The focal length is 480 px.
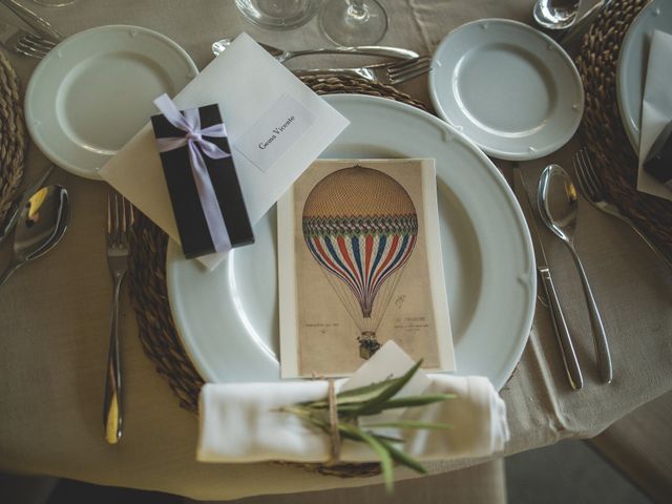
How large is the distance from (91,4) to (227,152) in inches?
12.5

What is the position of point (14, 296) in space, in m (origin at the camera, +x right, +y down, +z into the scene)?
(-0.35, 0.05, 0.53)

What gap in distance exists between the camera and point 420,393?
46cm

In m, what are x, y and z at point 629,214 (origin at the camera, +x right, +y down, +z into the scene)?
(0.38, -0.05, 0.62)

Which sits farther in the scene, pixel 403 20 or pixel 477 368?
pixel 403 20

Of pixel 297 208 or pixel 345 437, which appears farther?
pixel 297 208

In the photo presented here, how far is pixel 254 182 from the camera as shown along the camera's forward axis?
54cm

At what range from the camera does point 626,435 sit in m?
0.83

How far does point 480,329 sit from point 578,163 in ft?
0.93

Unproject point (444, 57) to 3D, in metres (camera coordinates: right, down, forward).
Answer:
(0.15, -0.26, 0.65)

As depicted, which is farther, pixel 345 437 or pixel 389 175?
pixel 389 175

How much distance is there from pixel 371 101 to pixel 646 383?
48cm

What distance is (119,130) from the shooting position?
22.3 inches

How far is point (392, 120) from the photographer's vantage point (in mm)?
584

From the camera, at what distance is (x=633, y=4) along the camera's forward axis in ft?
2.21

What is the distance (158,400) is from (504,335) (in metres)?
0.38

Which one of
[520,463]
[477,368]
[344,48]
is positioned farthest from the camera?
[520,463]

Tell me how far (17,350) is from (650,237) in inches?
30.1

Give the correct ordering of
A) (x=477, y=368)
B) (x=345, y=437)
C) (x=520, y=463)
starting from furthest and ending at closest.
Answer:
(x=520, y=463), (x=477, y=368), (x=345, y=437)

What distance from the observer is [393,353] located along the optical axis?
1.59 ft

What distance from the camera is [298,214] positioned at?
56cm

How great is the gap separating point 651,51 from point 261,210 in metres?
0.55

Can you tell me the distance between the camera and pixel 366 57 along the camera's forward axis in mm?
664
